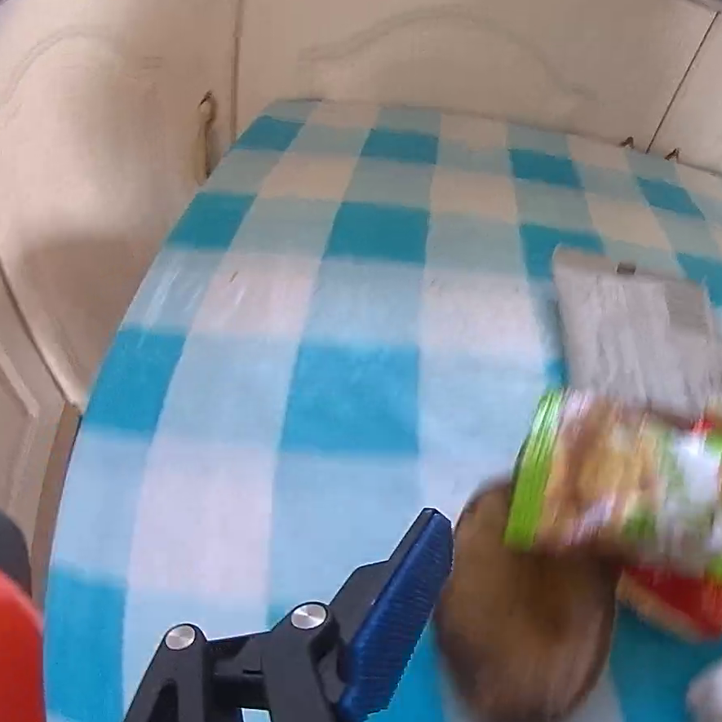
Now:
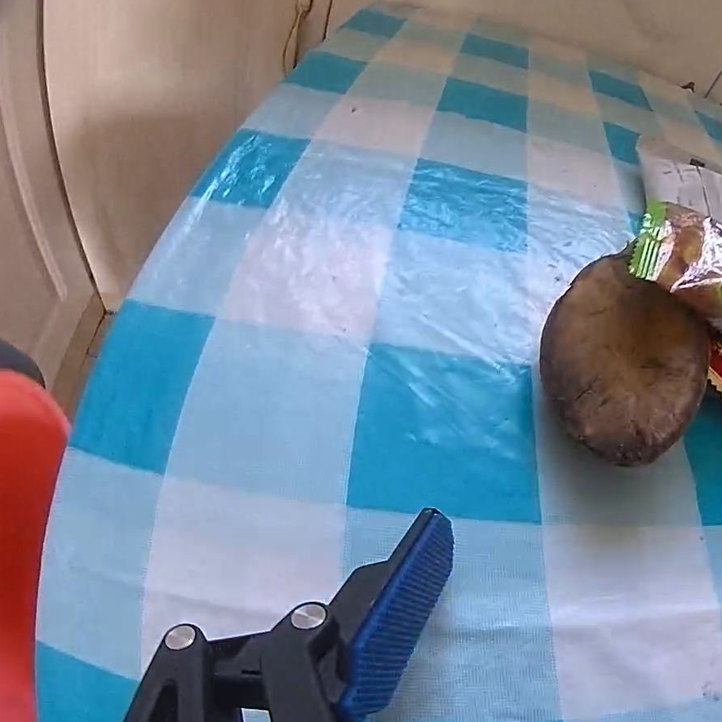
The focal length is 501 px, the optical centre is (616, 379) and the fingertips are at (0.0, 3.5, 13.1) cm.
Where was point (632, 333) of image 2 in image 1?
[524, 590]
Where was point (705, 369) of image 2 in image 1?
[616, 605]
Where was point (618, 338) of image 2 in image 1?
[509, 599]
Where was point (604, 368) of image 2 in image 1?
[499, 634]
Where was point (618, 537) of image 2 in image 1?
out of view
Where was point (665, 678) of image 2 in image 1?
out of view
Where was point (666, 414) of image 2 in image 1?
[567, 681]
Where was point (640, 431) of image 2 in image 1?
[539, 704]
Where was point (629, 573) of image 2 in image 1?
out of view
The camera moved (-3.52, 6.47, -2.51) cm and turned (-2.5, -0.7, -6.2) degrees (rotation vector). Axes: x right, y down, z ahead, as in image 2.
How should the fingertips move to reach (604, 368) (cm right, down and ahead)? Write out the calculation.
In image 1: (499, 634)
Lens distortion: too large to triangulate
Depth: about 14.7 cm
Right of the camera = (x - centre x) * depth / focal length = (604 - 616) * 14.7 / 501 = -0.4 cm
Down from the camera = (y - centre y) * depth / focal length = (368 - 379) * 14.7 / 501 = -0.3 cm
Offset = (right, down, depth) - fingertips = (-0.4, -0.3, 14.7) - (0.0, 3.5, 13.1) = (-0.4, -3.8, 1.6) cm
Would closing now pinch that exact spot? no
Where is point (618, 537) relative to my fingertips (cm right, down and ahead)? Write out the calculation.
In image 1: out of view, so can't triangulate
Depth: about 14.5 cm
Right of the camera = (x - centre x) * depth / focal length = (618 - 616) * 14.5 / 501 = 0.1 cm
Down from the camera = (y - centre y) * depth / focal length = (537 - 379) * 14.5 / 501 = 4.6 cm
Offset = (right, down, depth) - fingertips = (0.1, 4.6, 14.5) - (0.0, 3.5, 13.1) = (0.1, 1.1, 1.4) cm
Would closing now pinch that exact spot? maybe
